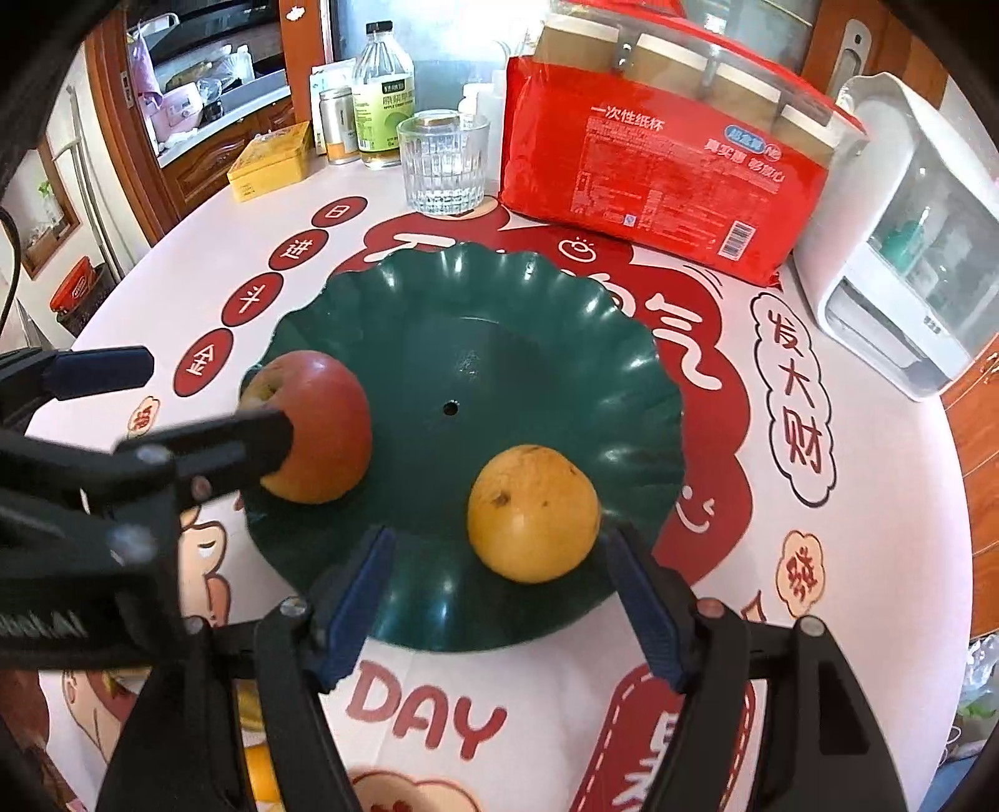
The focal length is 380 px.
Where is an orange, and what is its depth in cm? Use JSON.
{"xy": [532, 506], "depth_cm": 13.1}
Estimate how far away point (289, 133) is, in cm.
36.2
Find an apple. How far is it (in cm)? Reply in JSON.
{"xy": [320, 396], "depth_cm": 14.2}
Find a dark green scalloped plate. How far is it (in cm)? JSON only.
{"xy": [529, 348], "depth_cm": 22.4}
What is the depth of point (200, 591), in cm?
14.8
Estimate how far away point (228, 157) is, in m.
0.816
